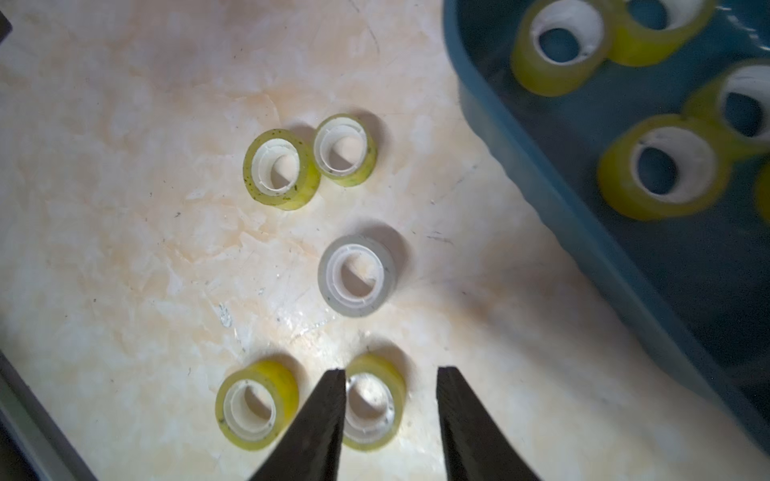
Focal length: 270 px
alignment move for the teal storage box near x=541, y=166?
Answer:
Move the gripper 58 mm to the right and 65 mm up.
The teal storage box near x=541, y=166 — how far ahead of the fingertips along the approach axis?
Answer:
Approximately 41 mm.
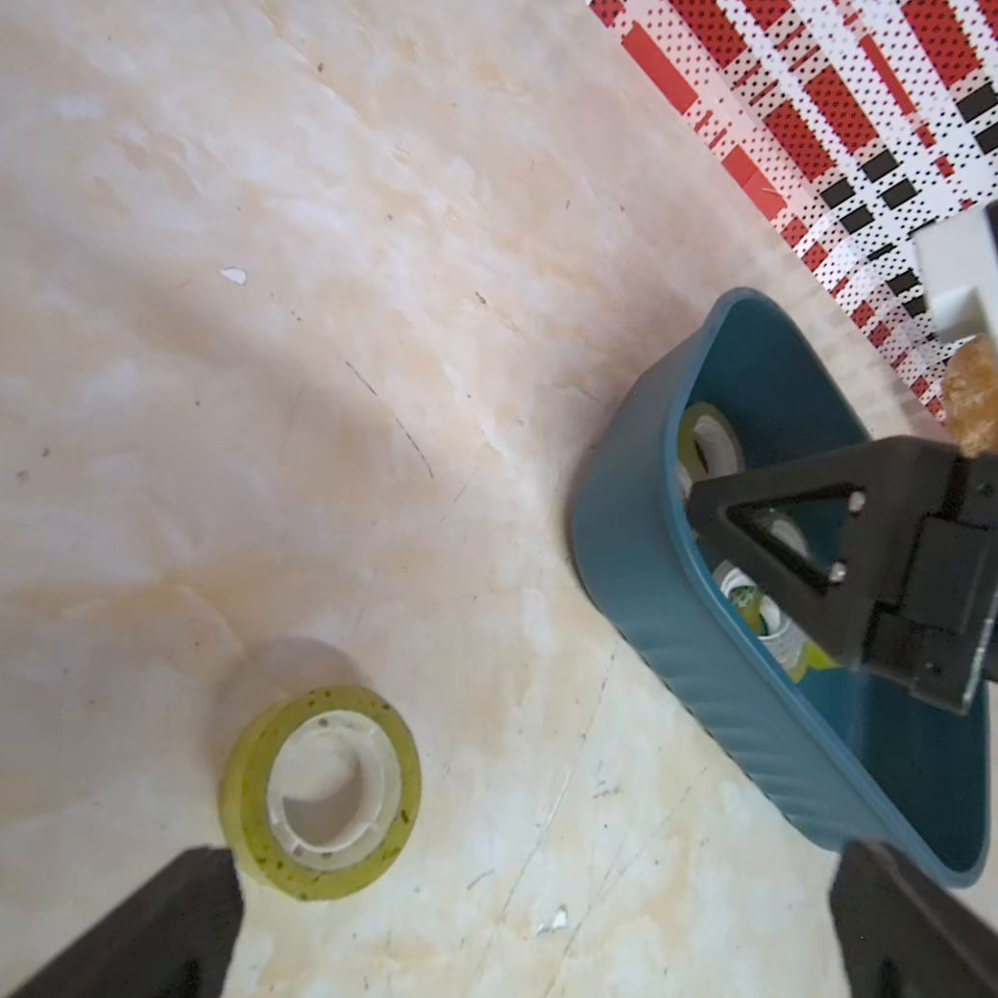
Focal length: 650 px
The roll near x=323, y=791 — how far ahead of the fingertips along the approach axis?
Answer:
Approximately 64 mm.
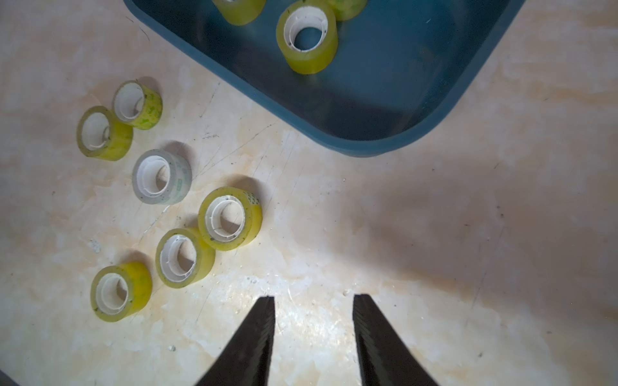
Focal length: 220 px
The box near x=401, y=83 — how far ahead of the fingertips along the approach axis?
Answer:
Approximately 128 mm.
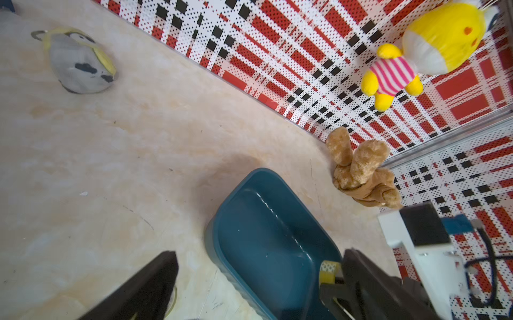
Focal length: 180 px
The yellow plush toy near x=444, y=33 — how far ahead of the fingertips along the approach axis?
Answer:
Approximately 294 mm.
